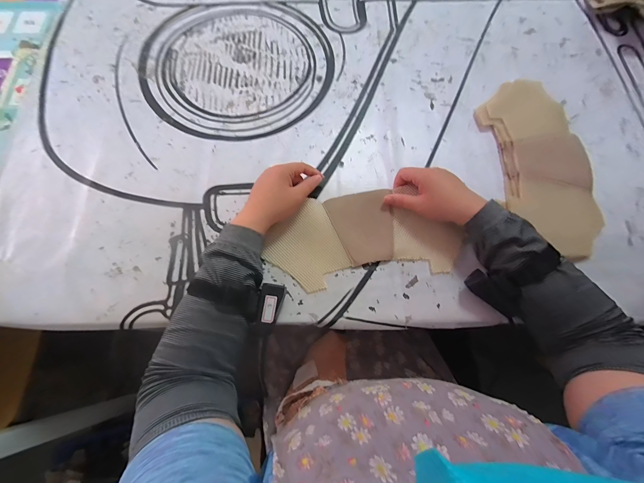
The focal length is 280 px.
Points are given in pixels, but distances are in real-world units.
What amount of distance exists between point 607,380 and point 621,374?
1.4 cm

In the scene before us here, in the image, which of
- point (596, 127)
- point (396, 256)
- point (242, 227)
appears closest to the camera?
point (242, 227)

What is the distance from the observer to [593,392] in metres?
0.31

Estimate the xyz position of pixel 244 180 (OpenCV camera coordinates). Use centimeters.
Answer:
(-13.2, -10.3, 48.1)

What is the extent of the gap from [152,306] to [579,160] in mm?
724

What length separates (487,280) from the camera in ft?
1.27

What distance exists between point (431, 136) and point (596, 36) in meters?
0.50

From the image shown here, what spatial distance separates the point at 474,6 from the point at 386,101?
37.6 centimetres

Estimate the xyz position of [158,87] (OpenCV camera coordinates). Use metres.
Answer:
(-0.319, -0.300, 0.552)

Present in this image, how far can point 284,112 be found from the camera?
53.1cm

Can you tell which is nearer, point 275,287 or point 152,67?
point 275,287

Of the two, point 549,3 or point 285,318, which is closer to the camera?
point 285,318

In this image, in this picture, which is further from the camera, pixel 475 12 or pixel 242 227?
pixel 475 12

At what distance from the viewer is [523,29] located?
624mm

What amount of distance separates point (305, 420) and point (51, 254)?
1.492 ft

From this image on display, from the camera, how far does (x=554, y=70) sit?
57.5 cm

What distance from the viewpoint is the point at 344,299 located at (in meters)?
0.41

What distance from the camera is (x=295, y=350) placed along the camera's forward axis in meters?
0.58

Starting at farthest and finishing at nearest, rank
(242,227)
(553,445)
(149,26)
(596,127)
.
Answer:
(149,26)
(596,127)
(242,227)
(553,445)

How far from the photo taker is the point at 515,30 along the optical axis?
621mm

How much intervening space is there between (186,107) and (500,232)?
1.870 feet

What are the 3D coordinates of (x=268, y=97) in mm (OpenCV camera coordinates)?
(-102, -277, 543)

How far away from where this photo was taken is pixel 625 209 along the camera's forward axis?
0.47m
